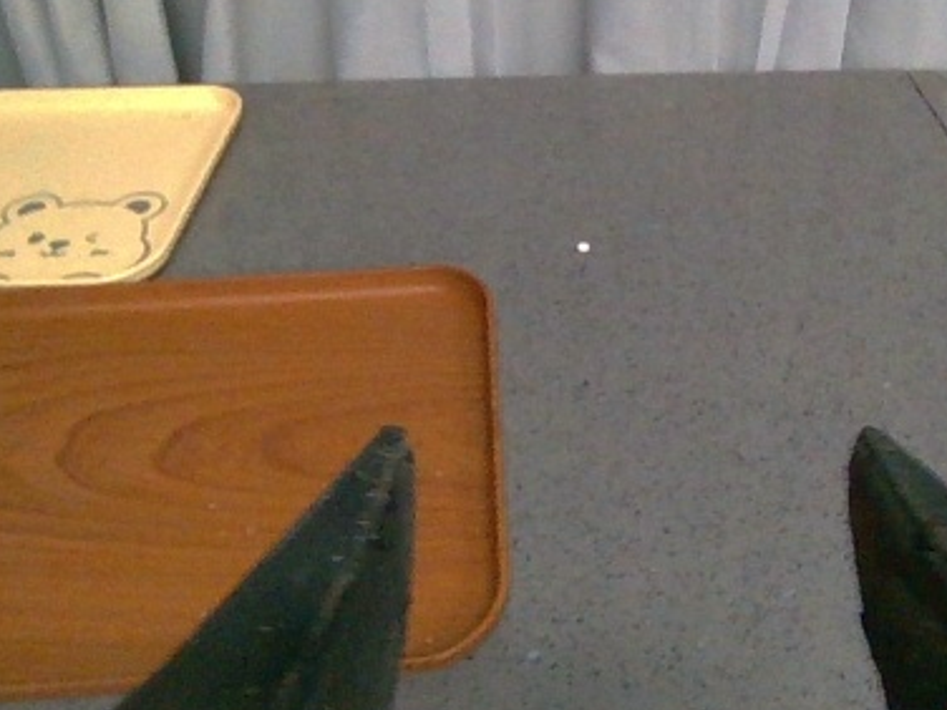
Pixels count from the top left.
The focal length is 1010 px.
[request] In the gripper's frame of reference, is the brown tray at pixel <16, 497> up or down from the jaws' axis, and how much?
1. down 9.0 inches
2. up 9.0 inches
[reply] 1. down 9.0 inches
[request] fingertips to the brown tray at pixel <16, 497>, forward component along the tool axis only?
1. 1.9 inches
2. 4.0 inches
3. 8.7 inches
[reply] 3. 8.7 inches
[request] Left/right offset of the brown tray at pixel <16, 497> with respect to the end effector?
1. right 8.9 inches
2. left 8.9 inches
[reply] 2. left 8.9 inches
